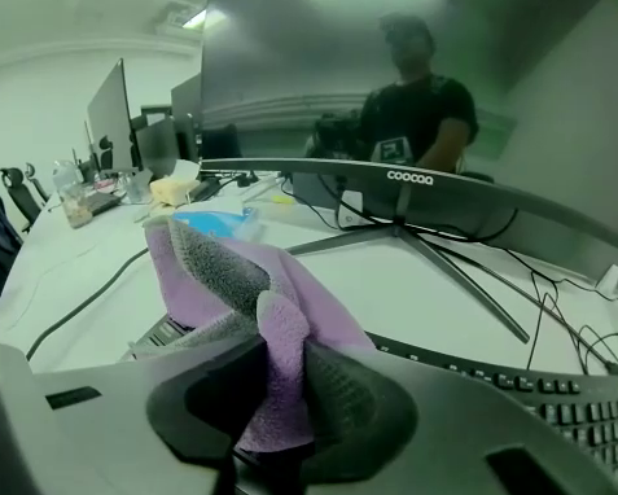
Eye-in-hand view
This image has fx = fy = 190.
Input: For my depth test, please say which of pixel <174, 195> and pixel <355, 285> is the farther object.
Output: That's pixel <174, 195>.
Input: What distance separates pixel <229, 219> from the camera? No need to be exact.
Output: About 25 centimeters.
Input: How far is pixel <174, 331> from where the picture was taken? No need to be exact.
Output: Approximately 14 centimeters.
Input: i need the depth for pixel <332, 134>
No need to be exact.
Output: 19 centimeters from the camera.
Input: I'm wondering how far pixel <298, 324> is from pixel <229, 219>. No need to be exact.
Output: Looks like 20 centimeters.
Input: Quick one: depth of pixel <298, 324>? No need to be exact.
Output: Maybe 10 centimeters.
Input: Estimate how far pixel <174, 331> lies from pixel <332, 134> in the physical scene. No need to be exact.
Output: I get 25 centimeters.
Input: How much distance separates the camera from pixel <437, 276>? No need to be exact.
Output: Roughly 23 centimeters from the viewpoint.
